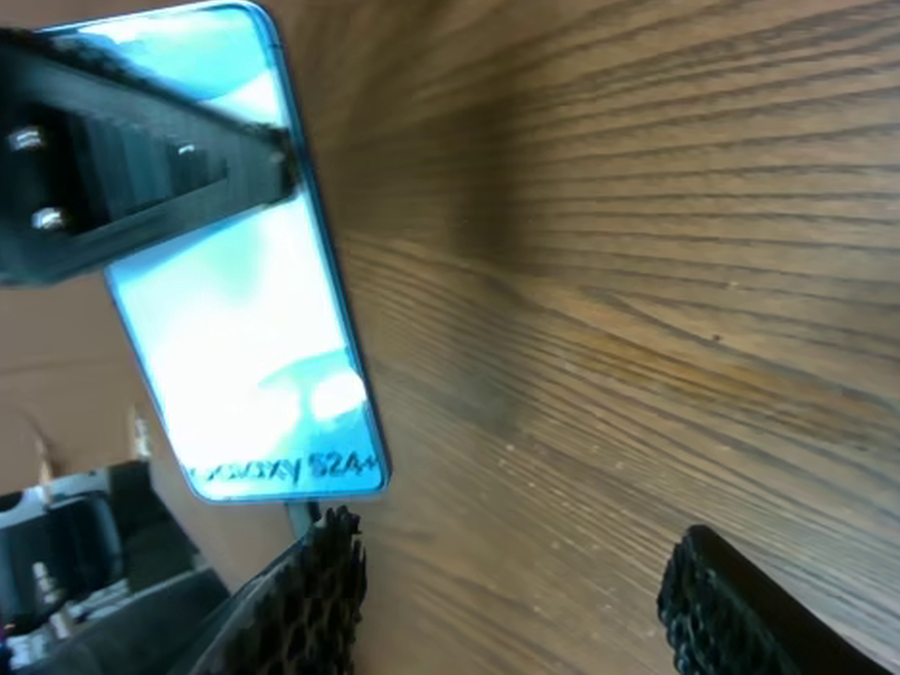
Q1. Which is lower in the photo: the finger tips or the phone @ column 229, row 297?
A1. the finger tips

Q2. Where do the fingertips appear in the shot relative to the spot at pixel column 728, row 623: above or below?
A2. above

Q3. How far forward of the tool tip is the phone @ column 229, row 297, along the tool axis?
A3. approx. 4.2 inches

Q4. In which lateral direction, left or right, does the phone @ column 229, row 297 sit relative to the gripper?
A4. left

